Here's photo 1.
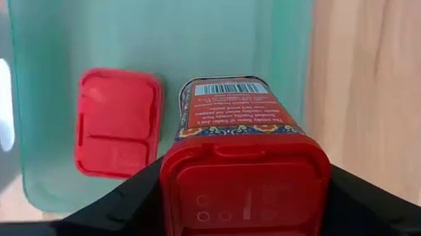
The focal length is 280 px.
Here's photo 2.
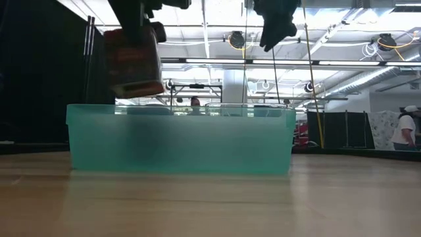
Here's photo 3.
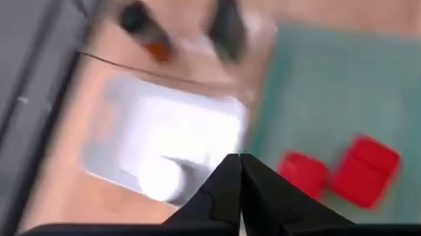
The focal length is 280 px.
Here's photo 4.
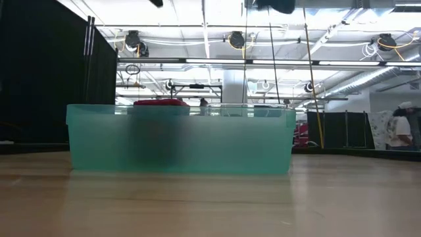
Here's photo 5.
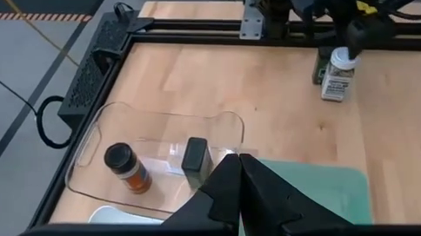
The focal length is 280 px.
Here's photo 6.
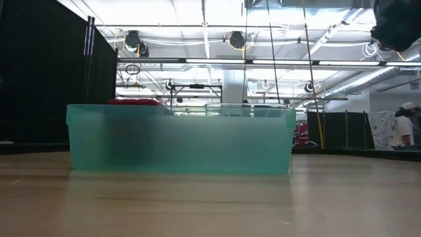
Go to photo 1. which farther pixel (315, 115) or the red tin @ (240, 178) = Pixel (315, 115)
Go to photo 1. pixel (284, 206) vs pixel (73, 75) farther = Pixel (73, 75)
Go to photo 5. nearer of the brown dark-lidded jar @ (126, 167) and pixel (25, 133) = The brown dark-lidded jar @ (126, 167)
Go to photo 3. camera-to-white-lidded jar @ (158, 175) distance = 29.1 centimeters
